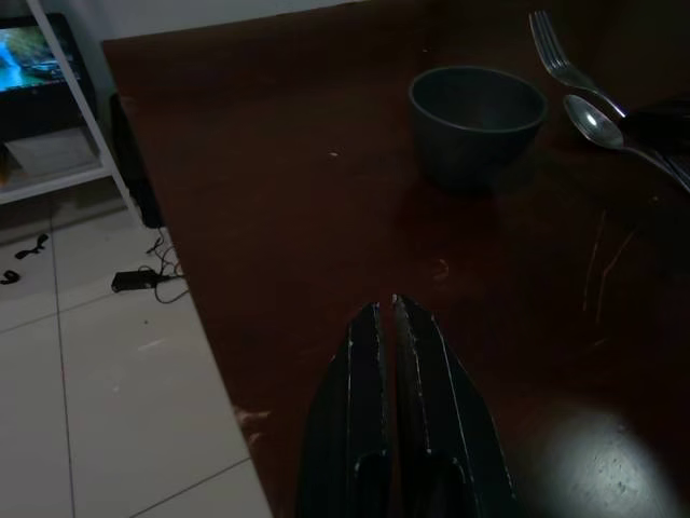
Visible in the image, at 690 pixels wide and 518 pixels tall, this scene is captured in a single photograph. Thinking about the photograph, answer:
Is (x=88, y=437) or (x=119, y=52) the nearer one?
(x=119, y=52)

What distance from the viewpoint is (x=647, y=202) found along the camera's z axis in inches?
13.97

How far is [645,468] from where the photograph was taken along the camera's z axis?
0.701ft

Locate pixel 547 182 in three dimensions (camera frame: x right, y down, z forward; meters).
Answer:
(0.164, -0.060, 0.368)

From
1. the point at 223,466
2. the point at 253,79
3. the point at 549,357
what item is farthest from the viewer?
the point at 223,466

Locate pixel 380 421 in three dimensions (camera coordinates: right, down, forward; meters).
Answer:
(0.005, 0.027, 0.072)

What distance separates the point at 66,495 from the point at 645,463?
97.5 centimetres

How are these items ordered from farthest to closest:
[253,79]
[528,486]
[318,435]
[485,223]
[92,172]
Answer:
1. [92,172]
2. [253,79]
3. [485,223]
4. [528,486]
5. [318,435]

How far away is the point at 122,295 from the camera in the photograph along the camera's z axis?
3.711 feet

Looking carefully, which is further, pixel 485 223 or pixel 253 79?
pixel 253 79

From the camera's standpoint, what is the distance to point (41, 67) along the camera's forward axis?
3.791 ft

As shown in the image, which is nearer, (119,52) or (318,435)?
(318,435)

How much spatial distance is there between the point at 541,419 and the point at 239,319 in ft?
0.580

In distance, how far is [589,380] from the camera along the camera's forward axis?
245mm

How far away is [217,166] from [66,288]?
3.308 ft

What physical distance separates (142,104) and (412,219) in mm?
303

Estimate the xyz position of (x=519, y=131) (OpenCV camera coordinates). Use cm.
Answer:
(11.1, -8.2, 29.1)

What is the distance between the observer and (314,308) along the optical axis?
0.273 metres

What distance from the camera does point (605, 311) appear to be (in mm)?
279

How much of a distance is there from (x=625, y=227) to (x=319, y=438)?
1.119 ft

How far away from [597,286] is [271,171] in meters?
0.261

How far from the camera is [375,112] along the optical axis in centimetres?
44.1

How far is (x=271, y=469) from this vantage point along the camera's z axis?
208 mm
